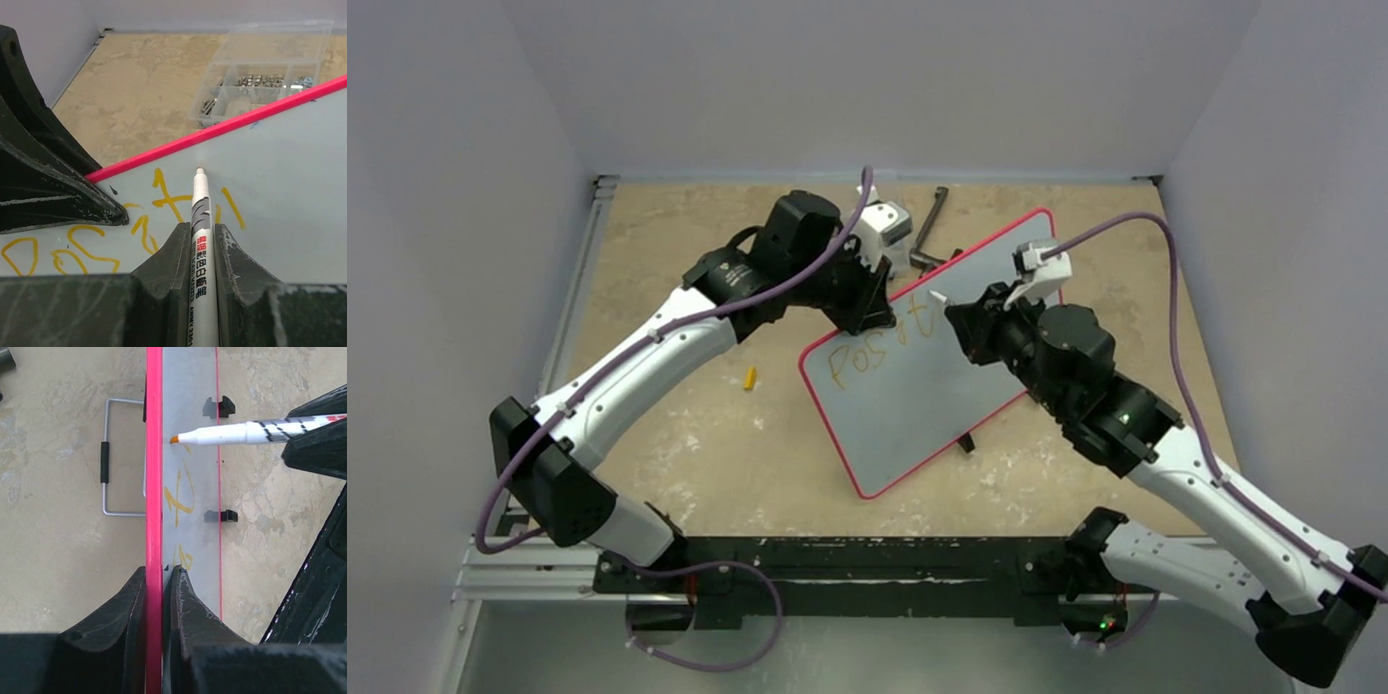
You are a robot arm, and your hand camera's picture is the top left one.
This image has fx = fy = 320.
(1) Along the viewing direction, how far away is the white marker at pixel column 199, row 210, in centimeters? Use a full sentence.
Solution: The distance between the lens and the white marker at pixel column 199, row 210 is 14.2 cm.
(2) How far away does the point at column 135, row 53 sit from the point where this was shot, in centimeters? Use a full sentence.
Solution: The camera's distance to the point at column 135, row 53 comes out to 76.3 cm.
(3) how far between the point at column 142, row 213 and the white marker at pixel column 199, row 210
(in centimeters) Use a full sentence.
Solution: The 3D distance between the point at column 142, row 213 and the white marker at pixel column 199, row 210 comes to 6.9 cm.
